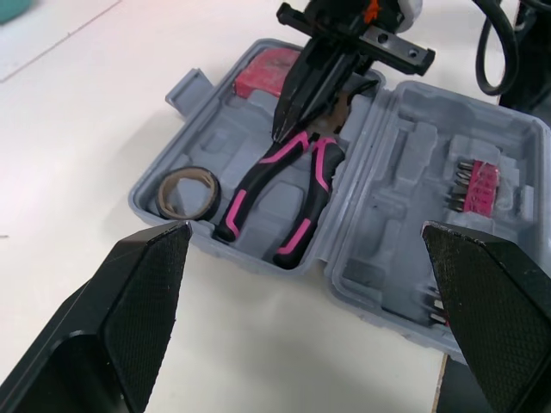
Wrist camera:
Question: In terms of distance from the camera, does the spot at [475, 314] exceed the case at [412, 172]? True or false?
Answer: False.

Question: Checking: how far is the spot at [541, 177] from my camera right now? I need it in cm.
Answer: 23.1 centimeters from the camera.

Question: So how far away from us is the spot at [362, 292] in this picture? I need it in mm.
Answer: Depth: 181 millimeters.

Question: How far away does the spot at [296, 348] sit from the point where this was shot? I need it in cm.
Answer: 18.4 centimeters.

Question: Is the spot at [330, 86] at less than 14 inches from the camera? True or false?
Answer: True.

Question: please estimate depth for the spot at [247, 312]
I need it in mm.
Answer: It's roughly 195 millimeters from the lens.

